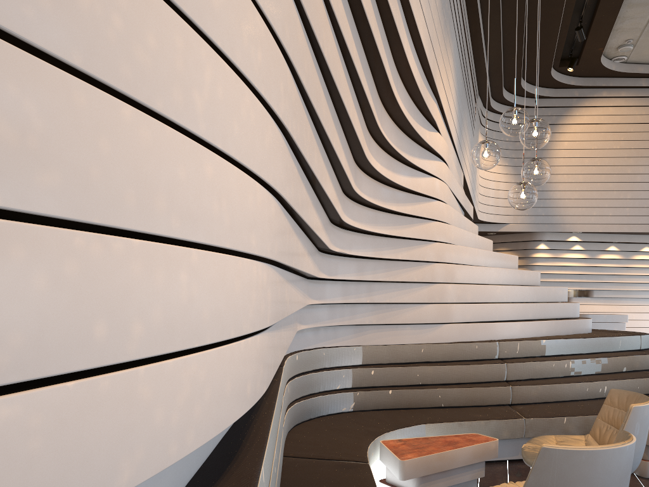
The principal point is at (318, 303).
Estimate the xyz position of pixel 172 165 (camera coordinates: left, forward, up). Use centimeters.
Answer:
(23, 86, 21)

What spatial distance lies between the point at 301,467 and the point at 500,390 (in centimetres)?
243

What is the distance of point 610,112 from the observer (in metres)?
12.1

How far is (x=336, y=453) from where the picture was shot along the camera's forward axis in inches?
134

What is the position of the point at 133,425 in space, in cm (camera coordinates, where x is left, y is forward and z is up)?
(26, 78, -17)

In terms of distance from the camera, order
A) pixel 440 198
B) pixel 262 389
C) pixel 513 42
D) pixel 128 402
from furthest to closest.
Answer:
1. pixel 513 42
2. pixel 440 198
3. pixel 262 389
4. pixel 128 402

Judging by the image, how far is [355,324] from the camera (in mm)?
4565

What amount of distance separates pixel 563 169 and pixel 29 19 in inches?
519

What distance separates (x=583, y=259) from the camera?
1292 cm

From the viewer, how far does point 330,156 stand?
2605 millimetres

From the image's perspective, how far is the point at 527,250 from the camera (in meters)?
12.8

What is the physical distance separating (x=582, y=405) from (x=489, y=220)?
306 inches

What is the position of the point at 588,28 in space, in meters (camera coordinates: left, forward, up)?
(-4.81, 9.95, 4.89)

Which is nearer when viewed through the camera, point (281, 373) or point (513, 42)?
point (281, 373)

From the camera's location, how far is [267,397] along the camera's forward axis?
236 cm

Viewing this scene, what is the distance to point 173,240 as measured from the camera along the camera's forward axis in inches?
38.3

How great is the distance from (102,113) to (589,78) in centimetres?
1345

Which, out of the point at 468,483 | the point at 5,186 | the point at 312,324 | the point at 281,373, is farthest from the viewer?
the point at 312,324

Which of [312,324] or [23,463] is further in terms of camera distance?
[312,324]

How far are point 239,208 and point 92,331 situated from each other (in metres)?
0.53

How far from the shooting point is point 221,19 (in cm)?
102

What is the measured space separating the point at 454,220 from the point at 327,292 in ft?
6.14

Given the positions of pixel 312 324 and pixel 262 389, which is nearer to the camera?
pixel 262 389
